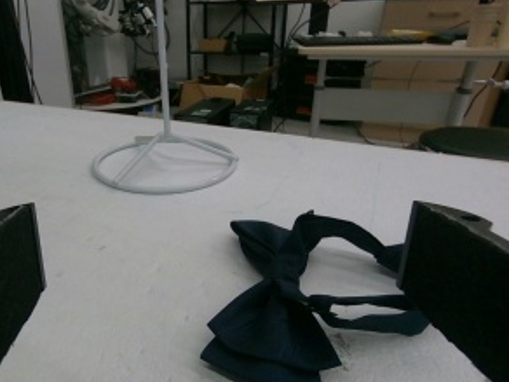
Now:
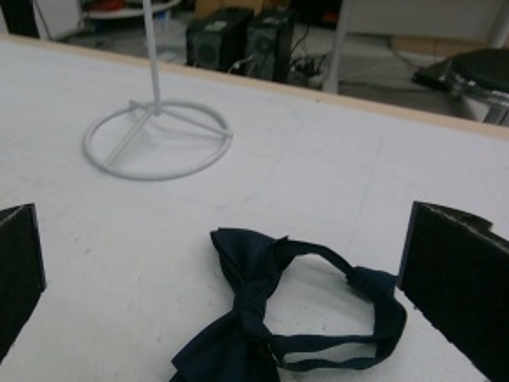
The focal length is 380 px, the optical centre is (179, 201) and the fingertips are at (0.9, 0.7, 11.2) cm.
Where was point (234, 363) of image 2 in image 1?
[276, 325]
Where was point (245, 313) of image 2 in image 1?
[280, 280]
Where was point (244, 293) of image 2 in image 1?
[276, 266]
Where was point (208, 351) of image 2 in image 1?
[244, 319]
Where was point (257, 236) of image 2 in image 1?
[277, 227]
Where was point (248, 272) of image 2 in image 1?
[276, 247]
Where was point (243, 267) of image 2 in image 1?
[270, 244]
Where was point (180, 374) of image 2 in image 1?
[218, 339]
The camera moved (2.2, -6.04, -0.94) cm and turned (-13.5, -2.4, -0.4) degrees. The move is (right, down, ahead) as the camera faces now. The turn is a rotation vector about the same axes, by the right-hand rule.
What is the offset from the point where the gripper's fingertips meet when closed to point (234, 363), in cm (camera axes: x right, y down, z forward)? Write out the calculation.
Match in image 1: (276, 325)
Lens distortion: small
Without the rotation = (276, 325) rotated by (13.5, 2.4, 0.4) degrees = (288, 233)
Shift in y = 233 - 363 = -130 px
Pixels from centre = 233 - 201 = 32 px
Depth = (focal length · move down - pixels from centre · move ahead) / shift = (380 · (-6.04) - 32 · (-0.94)) / (-130) = (-2295.2 - (-30.08)) / (-130) = -2265.12 / (-130) = 17.4 cm
Right of the camera = (x - centre x) · depth / focal length = (234 - 179) · 17.4 / 380 = 2.5 cm
Down from the camera = (y - centre y) · depth / focal length = (363 - 201) · 17.4 / 380 = 7.4 cm
Offset = (right, down, depth) - fingertips = (2.5, 7.4, 17.4) - (0.9, 0.7, 11.2) = (1.6, 6.7, 6.2) cm
Between the fingers? no
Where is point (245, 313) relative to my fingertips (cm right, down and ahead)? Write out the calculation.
Match in image 1: (280, 280)
Lens distortion: small
Without the rotation = (280, 280) rotated by (13.5, 2.4, 0.4) degrees = (295, 190)
Shift in y = 190 - 313 = -123 px
Pixels from centre = 190 - 201 = -11 px
Depth = (focal length · move down - pixels from centre · move ahead) / shift = (380 · (-6.04) - (-11) · (-0.94)) / (-123) = (-2295.2 - 10.34) / (-123) = -2305.54 / (-123) = 18.7 cm
Right of the camera = (x - centre x) · depth / focal length = (245 - 179) · 18.7 / 380 = 3.2 cm
Down from the camera = (y - centre y) · depth / focal length = (313 - 201) · 18.7 / 380 = 5.5 cm
Offset = (right, down, depth) - fingertips = (3.2, 5.5, 18.7) - (0.9, 0.7, 11.2) = (2.3, 4.8, 7.5) cm
Between the fingers? no
